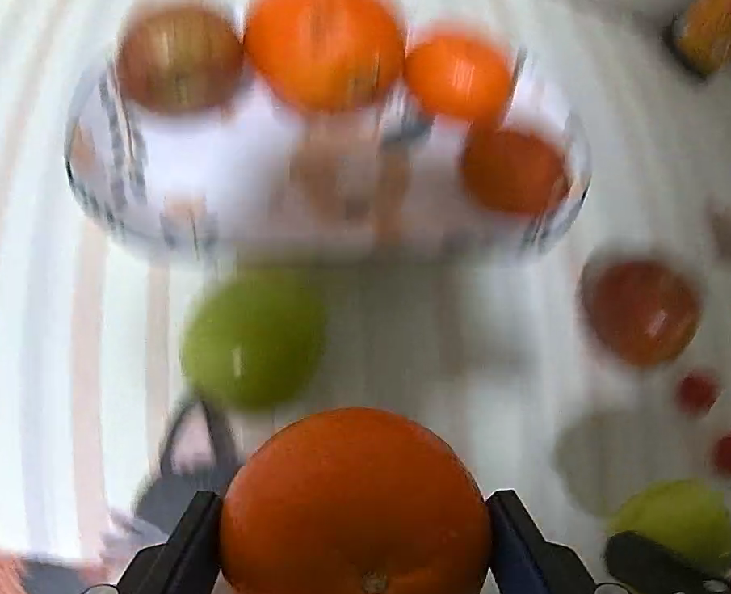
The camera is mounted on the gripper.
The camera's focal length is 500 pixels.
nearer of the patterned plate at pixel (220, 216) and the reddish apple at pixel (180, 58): the reddish apple
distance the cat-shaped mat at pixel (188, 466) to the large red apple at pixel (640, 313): 22.1 cm
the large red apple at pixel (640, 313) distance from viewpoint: 21.1 cm
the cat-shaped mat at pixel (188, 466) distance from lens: 19.9 cm
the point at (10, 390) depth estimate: 19.0 cm
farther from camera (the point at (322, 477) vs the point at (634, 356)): the point at (634, 356)
